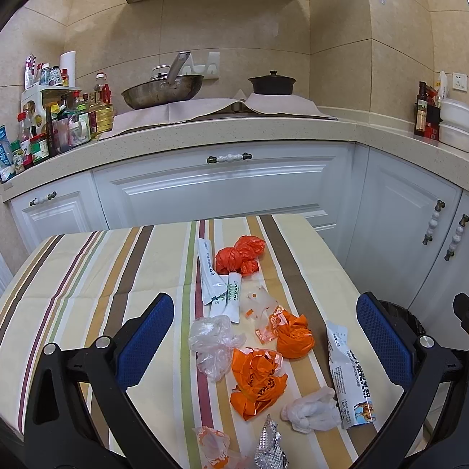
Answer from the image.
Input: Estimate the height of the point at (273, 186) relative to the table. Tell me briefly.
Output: It's 16 mm up.
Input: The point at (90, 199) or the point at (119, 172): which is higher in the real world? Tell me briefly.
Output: The point at (119, 172) is higher.
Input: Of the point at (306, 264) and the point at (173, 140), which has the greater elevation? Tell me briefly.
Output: It's the point at (173, 140).
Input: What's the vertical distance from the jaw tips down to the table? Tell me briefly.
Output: The tips are 152 mm up.
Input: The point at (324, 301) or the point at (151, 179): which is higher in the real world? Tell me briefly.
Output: The point at (151, 179) is higher.
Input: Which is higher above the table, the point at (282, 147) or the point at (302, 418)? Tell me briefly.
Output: It's the point at (282, 147).
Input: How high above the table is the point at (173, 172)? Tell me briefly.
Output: Its height is 94 mm.
